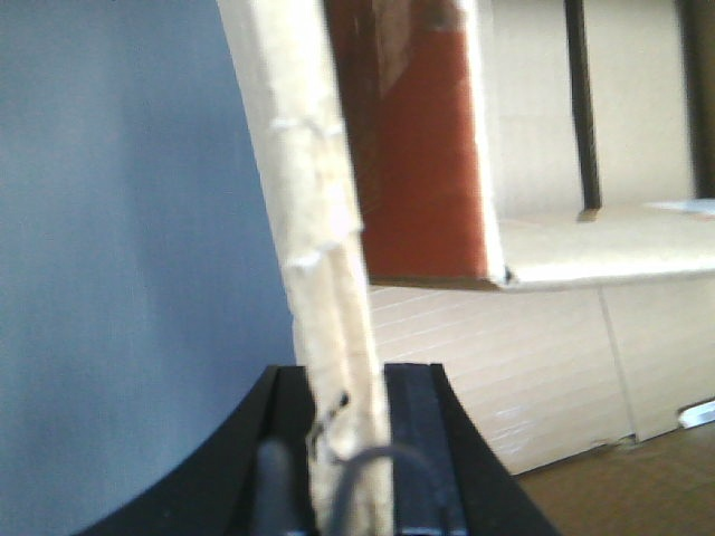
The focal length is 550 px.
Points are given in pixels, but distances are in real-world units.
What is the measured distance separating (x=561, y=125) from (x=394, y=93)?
170 mm

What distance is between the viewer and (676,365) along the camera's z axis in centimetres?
31.8

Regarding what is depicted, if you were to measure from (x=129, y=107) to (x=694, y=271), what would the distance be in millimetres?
505

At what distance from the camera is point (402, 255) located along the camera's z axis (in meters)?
0.165

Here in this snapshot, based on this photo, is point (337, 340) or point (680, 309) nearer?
point (337, 340)

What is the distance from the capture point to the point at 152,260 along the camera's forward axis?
502 millimetres

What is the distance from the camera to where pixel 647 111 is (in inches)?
11.91

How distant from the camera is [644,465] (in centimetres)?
28.3

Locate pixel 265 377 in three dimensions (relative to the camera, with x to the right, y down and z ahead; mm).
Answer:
(-15, 26, 107)

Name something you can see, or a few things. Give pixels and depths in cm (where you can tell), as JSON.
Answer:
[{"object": "thin grey cable", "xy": [363, 456]}, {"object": "dull grey stud", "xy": [270, 475], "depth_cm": 8.1}]

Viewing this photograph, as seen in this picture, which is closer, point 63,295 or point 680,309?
point 680,309

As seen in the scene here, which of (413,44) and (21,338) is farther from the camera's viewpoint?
(21,338)

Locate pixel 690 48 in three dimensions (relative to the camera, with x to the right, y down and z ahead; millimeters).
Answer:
(193, -108, 308)

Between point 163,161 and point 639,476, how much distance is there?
452mm

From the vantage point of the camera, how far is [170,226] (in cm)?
51.5

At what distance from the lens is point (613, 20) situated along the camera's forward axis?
293 millimetres

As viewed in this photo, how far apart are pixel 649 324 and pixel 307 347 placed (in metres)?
0.299

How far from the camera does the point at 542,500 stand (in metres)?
0.267
